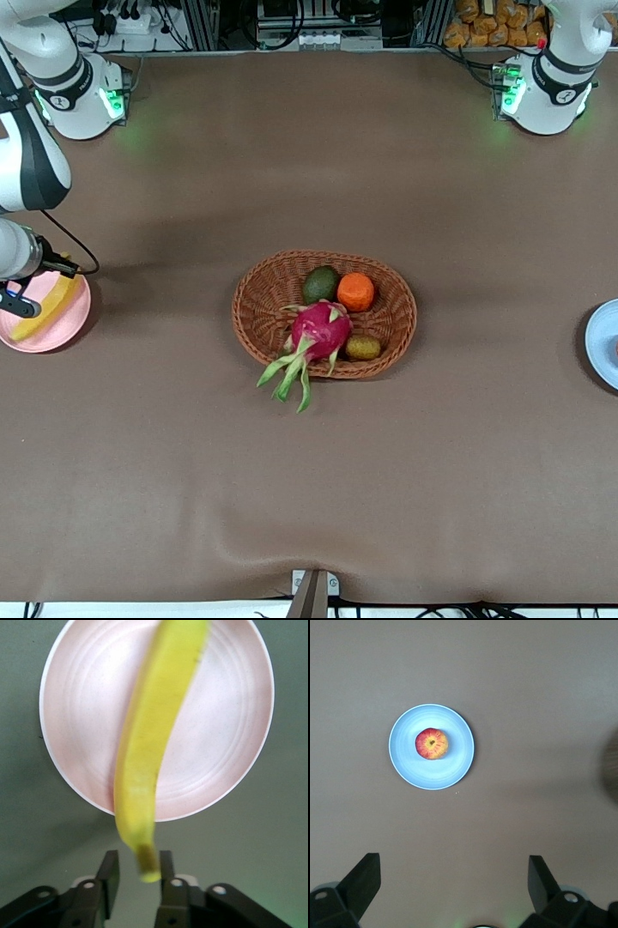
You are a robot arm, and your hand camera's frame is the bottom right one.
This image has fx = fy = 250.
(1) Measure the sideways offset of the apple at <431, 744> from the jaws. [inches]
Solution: left 2.9 in
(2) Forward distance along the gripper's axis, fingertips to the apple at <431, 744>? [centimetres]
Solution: 39.3 cm
